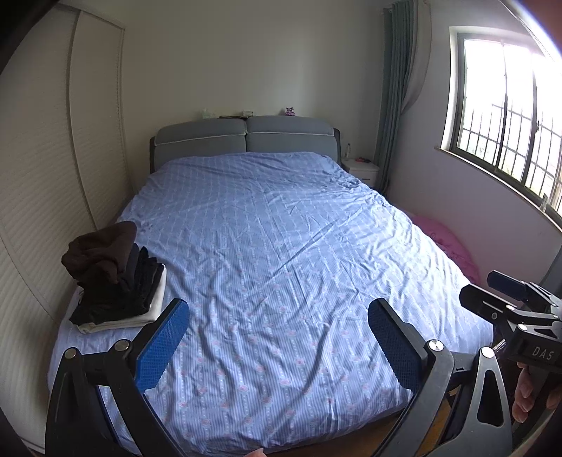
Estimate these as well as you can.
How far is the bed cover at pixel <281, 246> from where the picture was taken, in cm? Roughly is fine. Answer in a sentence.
The z-distance from the camera to the bed cover at pixel <281, 246> is 86 cm.

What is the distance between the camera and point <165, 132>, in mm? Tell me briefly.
The distance between the lens and point <165, 132> is 1694 mm.

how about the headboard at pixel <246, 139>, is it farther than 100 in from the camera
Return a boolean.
false

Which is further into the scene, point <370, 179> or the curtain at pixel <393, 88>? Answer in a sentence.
Of the pair point <370, 179> and the curtain at pixel <393, 88>, the one farther out is point <370, 179>.

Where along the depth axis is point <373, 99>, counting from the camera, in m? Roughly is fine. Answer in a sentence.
In this image, the depth of point <373, 99> is roughly 2.00 m.

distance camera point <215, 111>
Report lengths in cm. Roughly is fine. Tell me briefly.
Measured from the camera, point <215, 111> is 187 cm away.

